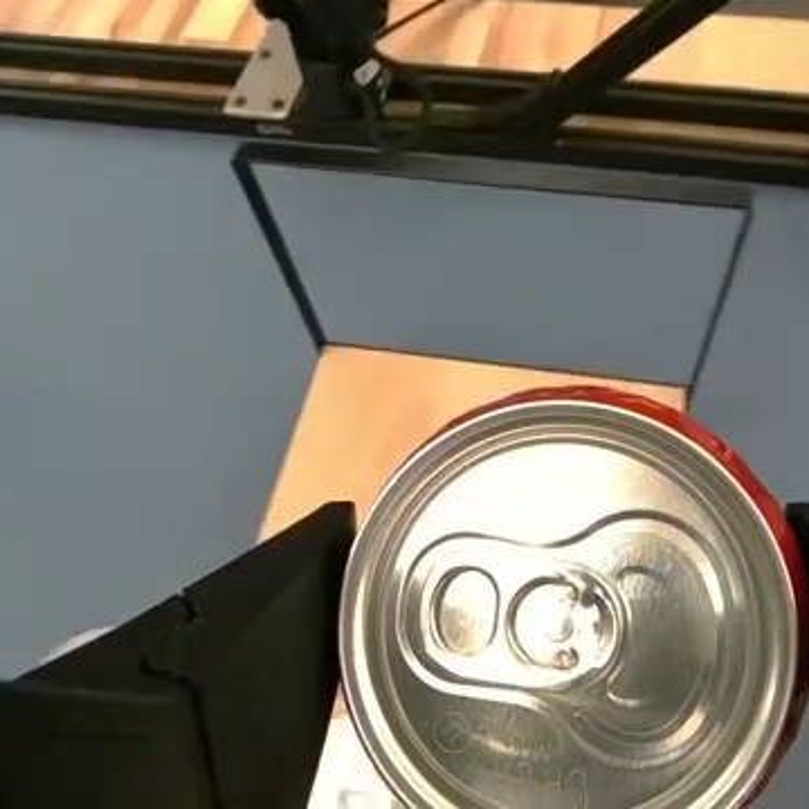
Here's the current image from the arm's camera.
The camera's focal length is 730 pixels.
Would swinging the camera right bring the red can at (565, 607) closer to the middle of the image?
[a] yes [b] no
a
Which side of the image, left or right, is farther from the red can at (565, 607)?
[a] left [b] right
a
